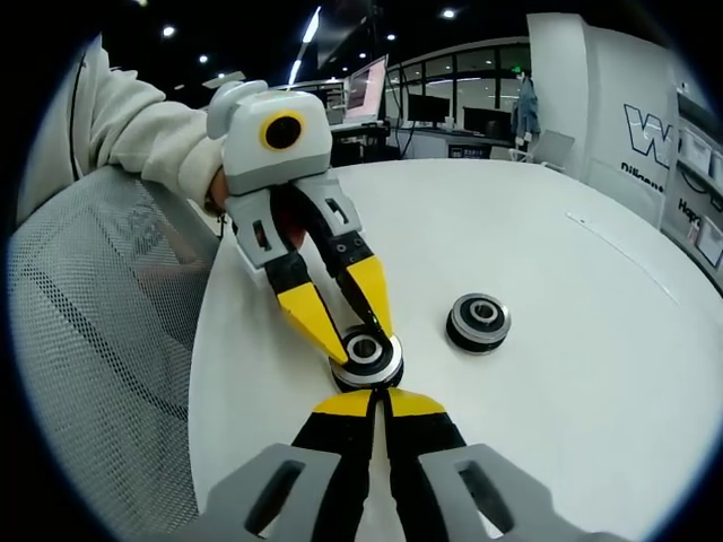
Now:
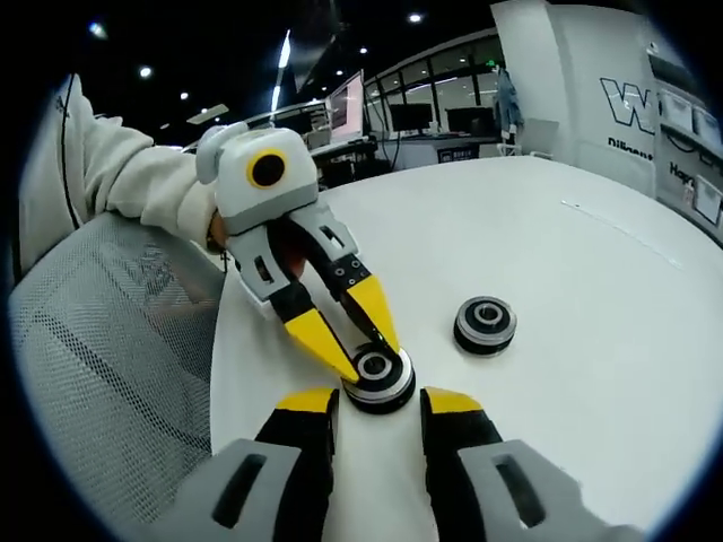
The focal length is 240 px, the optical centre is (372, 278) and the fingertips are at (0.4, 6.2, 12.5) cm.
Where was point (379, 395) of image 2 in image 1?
[366, 379]
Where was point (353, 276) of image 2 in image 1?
[354, 253]
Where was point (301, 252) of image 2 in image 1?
[302, 222]
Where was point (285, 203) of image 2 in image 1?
[293, 170]
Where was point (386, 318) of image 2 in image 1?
[383, 302]
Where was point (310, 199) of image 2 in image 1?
[320, 169]
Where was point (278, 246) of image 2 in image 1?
[280, 213]
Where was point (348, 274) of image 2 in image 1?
[349, 252]
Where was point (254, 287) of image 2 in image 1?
[250, 252]
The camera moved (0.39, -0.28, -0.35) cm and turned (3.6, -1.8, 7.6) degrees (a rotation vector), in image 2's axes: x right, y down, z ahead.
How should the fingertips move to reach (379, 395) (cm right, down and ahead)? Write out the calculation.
In image 1: (366, 379)
Lens distortion: small
With the camera's turn undone = (366, 379) rotated by (-3.6, 1.8, -7.6) degrees = (388, 397)
Shift in x = 388 - 379 = 9 px, too small to triangulate
Depth by eye ~ 11.6 cm
Right of the camera ~ 0.3 cm
Down from the camera ~ 6.2 cm
Offset = (right, down, depth) - fingertips = (0.3, 6.2, 11.6) - (0.4, 6.2, 12.5) = (-0.1, 0.0, -0.9) cm
Between the fingers? yes
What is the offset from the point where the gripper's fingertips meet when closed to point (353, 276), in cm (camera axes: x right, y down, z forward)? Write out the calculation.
In image 1: (354, 253)
Lens distortion: small
With the camera's turn undone = (354, 253) rotated by (-3.6, 1.8, -7.6) degrees = (359, 270)
Shift in x = 359 - 353 = 6 px, too small to triangulate
Depth by eye ~ 14.5 cm
Right of the camera = (x - centre x) * depth / focal length = (353 - 372) * 14.5 / 240 = -1.1 cm
Down from the camera = (y - centre y) * depth / focal length = (276 - 278) * 14.5 / 240 = -0.1 cm
Offset = (right, down, depth) - fingertips = (-1.1, -0.1, 14.5) - (0.4, 6.2, 12.5) = (-1.5, -6.3, 2.0) cm
Between the fingers? no
